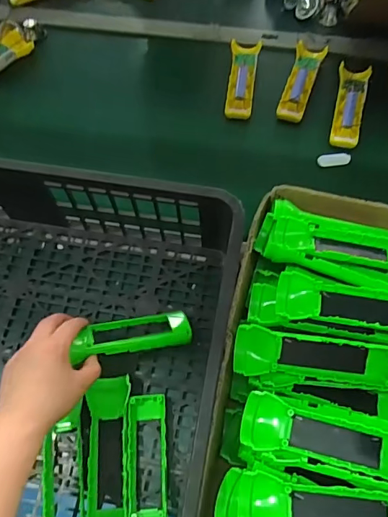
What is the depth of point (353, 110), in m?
0.710
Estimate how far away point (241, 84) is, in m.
0.748
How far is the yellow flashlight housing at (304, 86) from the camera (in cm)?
75.3
